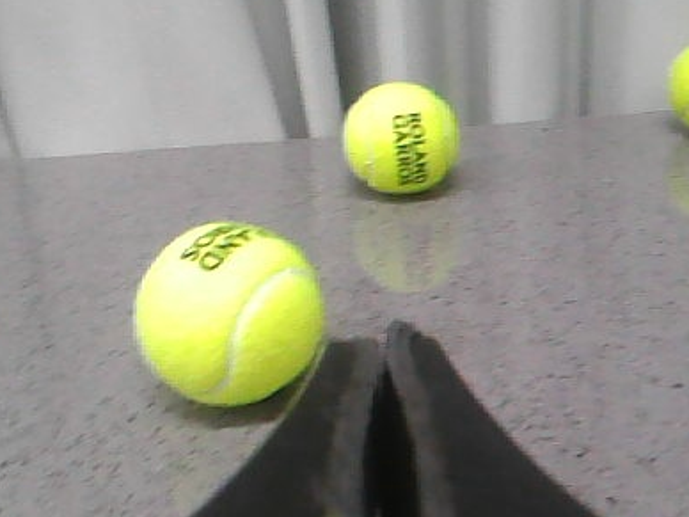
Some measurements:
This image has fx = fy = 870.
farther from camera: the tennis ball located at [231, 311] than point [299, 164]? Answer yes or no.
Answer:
No
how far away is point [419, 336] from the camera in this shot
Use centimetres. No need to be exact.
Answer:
It's roughly 12 cm from the lens.
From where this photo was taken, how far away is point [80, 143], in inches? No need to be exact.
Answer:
Around 26 in.
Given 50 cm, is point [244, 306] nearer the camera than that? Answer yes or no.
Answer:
Yes
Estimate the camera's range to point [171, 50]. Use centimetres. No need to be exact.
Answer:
It's roughly 62 cm from the lens.
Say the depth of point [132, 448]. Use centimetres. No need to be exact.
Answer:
Roughly 32 cm.
